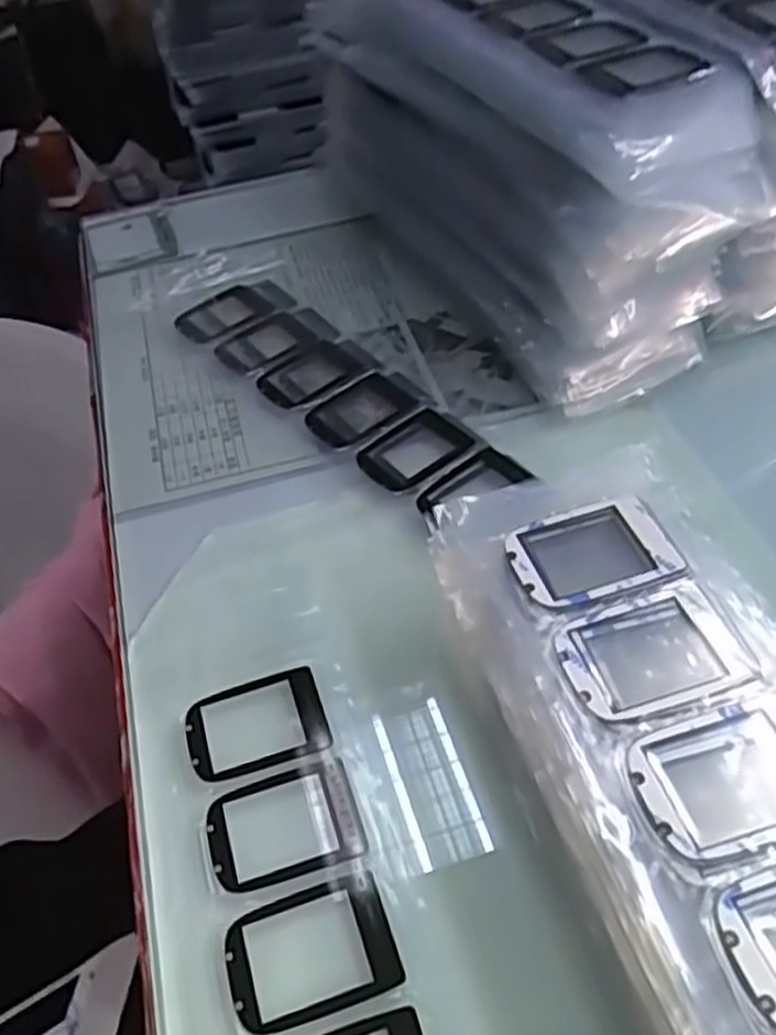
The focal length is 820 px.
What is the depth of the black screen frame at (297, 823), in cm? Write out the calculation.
Opposite edges: (209, 851), (355, 802)
Real size ≈ 5.3 cm
Apparent size = √((355 − 209)² + (851 − 802)²) = 154 px
Depth = focal length × real size ÷ apparent size = 820 × 5.3 ÷ 154 = 28.2 cm
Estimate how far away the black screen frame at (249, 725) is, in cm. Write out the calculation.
Opposite edges: (187, 748), (322, 705)
Real size ≈ 5.3 cm
Apparent size = √((322 − 187)² + (748 − 705)²) = 142 px
Depth = focal length × real size ÷ apparent size = 820 × 5.3 ÷ 142 = 30.6 cm
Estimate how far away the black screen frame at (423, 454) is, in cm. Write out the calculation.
Opposite edges: (371, 478), (455, 423)
Real size ≈ 4.8 cm
Apparent size = √((455 − 371)² + (478 − 423)²) = 100 px
Depth = focal length × real size ÷ apparent size = 820 × 4.8 ÷ 100 = 39.4 cm
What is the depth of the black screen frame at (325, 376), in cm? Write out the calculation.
Opposite edges: (266, 397), (361, 348)
Real size ≈ 5.7 cm
Apparent size = √((361 − 266)² + (397 − 348)²) = 107 px
Depth = focal length × real size ÷ apparent size = 820 × 5.7 ÷ 107 = 43.7 cm
